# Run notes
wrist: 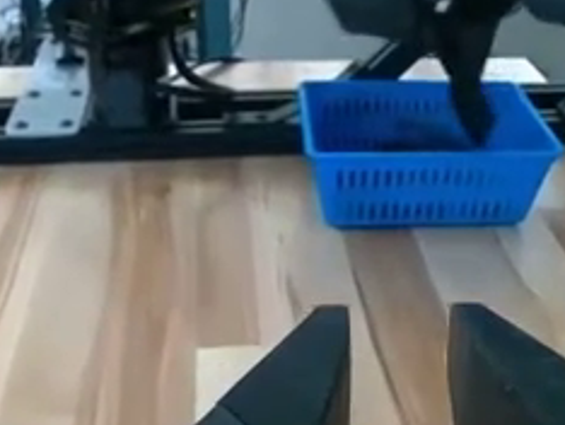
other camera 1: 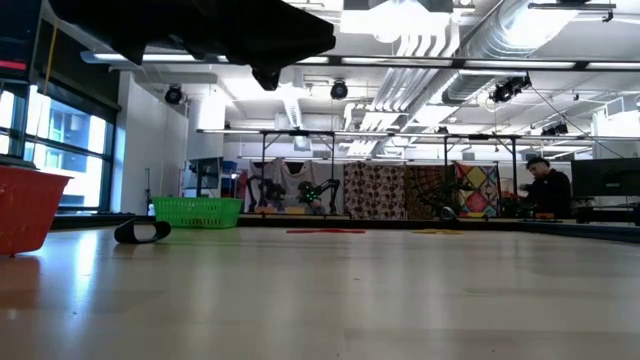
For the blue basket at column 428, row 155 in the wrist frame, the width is 148 mm.
